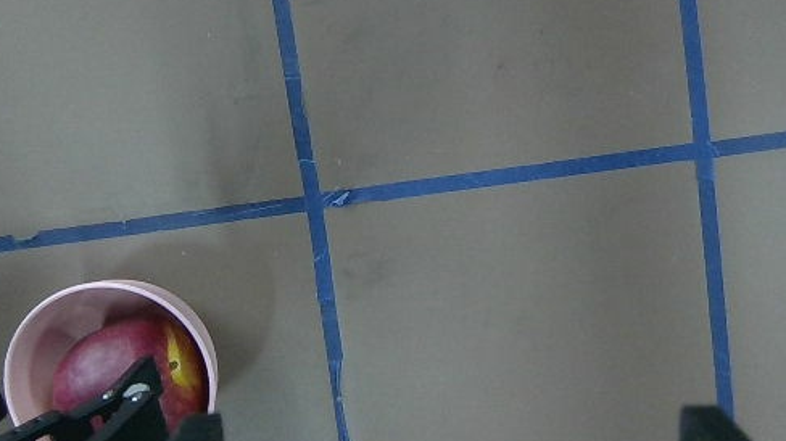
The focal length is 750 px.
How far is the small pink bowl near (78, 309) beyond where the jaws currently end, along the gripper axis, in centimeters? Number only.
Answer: 28.3
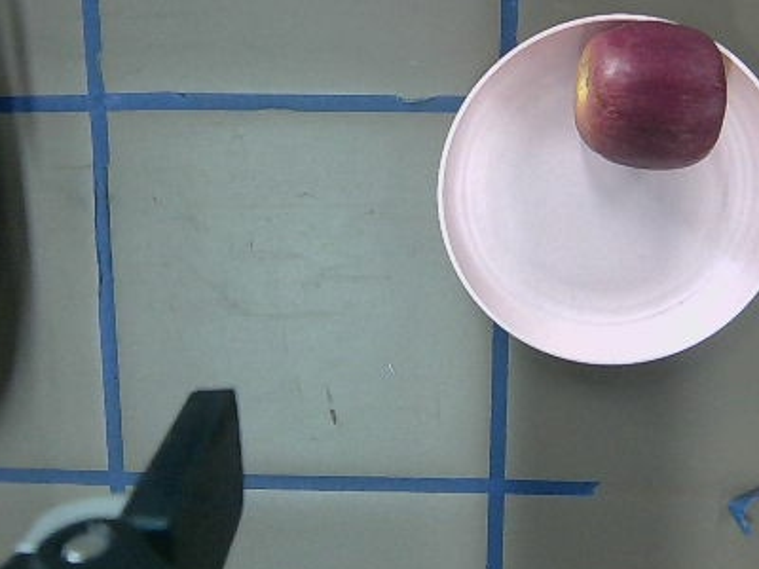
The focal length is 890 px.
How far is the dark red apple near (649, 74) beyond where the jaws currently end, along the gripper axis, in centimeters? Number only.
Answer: 28.8
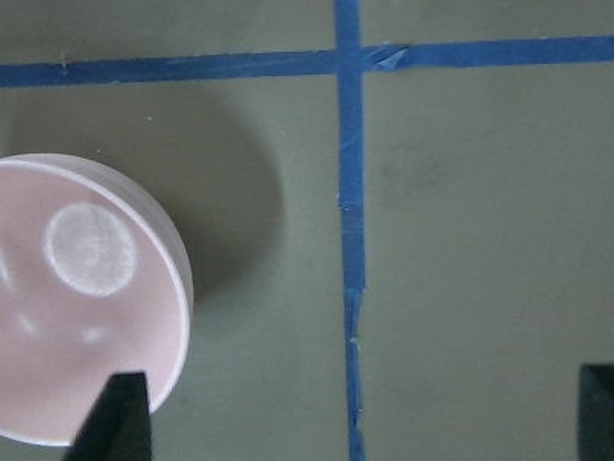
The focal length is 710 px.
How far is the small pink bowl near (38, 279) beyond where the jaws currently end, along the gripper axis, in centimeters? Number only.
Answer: 21.8
